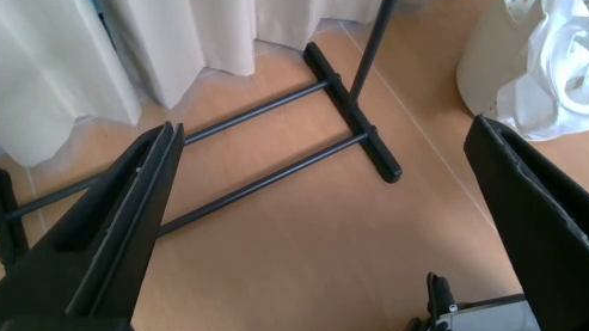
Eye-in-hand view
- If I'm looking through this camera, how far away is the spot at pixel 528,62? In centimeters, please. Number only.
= 65.6
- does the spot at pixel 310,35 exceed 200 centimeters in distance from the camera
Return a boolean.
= False
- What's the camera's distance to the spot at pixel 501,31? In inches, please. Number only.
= 29.7
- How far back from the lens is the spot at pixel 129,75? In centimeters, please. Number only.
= 78.3
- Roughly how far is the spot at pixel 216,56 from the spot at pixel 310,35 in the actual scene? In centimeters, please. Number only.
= 23.5
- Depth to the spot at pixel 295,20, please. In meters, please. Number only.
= 0.897
